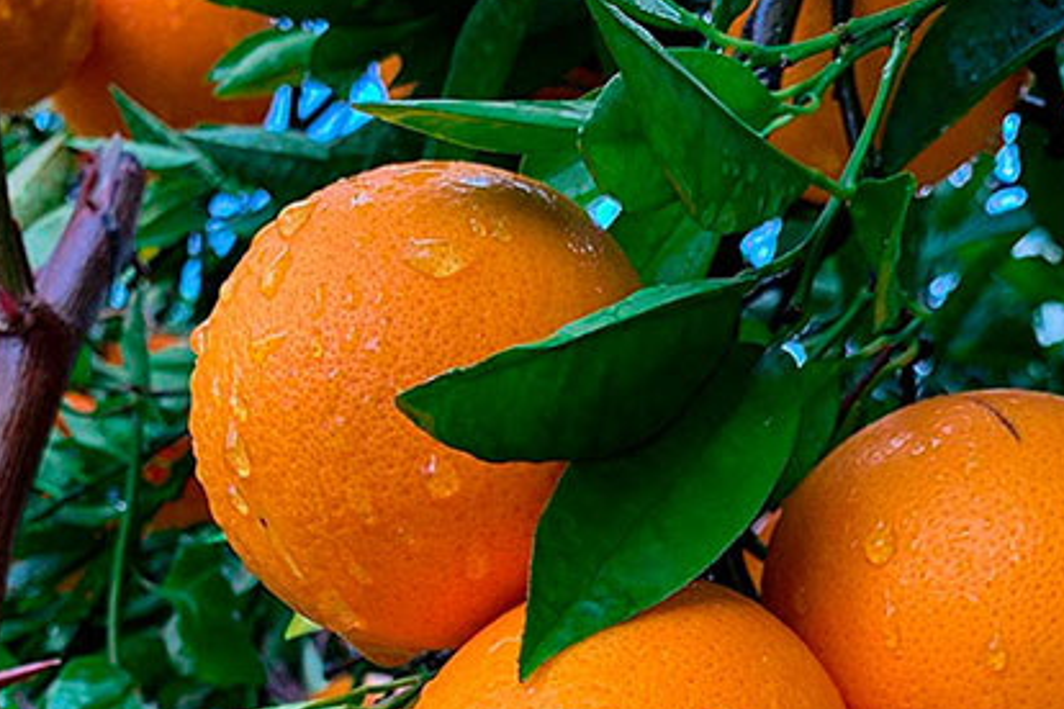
Question: How far back from the lens is the green leaf at 584,378?
Answer: 0.347 metres

